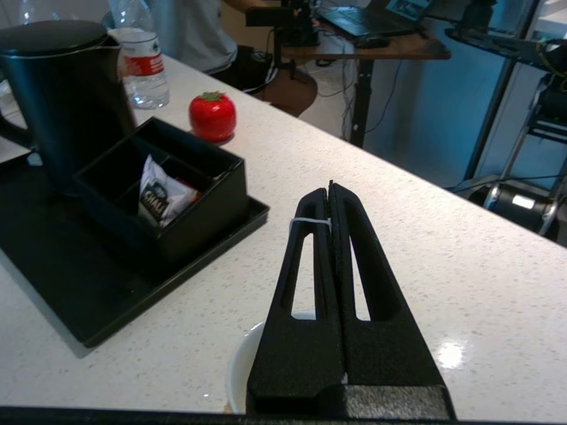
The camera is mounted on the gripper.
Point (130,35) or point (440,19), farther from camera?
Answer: Point (440,19)
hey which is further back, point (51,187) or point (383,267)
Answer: Point (51,187)
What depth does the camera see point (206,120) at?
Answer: 0.601 m
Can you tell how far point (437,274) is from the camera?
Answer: 0.407 m
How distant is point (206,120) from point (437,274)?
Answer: 0.405 m
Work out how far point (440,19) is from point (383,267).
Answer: 1.420 m
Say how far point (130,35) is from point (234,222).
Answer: 0.430 m
